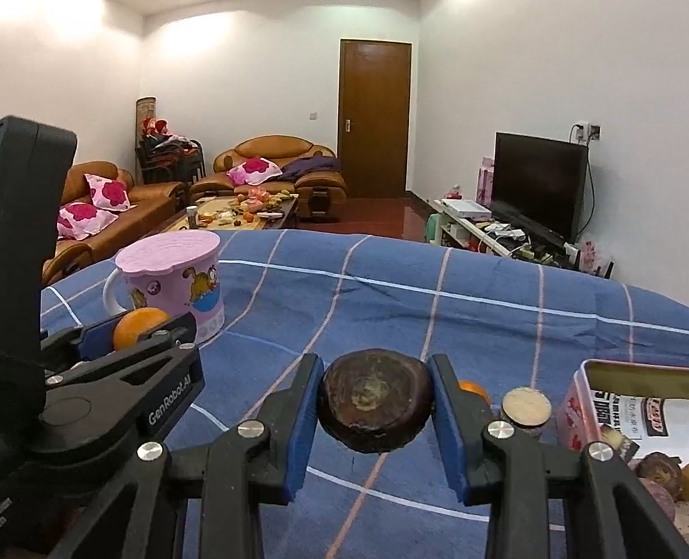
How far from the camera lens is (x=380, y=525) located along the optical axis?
141 millimetres

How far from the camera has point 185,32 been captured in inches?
125.49

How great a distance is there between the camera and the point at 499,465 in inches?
2.44

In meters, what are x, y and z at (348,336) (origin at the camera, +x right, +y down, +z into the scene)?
(0.003, 0.047, 0.287)

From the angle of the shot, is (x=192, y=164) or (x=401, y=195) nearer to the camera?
(x=192, y=164)

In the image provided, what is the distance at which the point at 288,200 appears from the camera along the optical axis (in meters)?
2.264

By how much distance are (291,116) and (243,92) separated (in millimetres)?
684

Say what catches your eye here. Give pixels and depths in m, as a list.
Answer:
- dark brown round fruit (375, 408): 0.096 m

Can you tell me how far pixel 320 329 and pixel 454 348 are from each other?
0.378 feet

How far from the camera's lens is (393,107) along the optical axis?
12.715 feet

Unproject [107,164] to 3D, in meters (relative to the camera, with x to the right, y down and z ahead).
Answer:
(-2.392, -1.122, 2.692)

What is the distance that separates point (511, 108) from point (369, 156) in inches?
95.35

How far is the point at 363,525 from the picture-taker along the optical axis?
0.464ft

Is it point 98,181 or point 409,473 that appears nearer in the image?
point 409,473

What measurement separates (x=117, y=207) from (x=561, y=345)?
9.906ft

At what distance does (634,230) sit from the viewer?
100.0cm

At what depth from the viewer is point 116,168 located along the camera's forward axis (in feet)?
9.321

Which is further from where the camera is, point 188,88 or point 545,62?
point 188,88
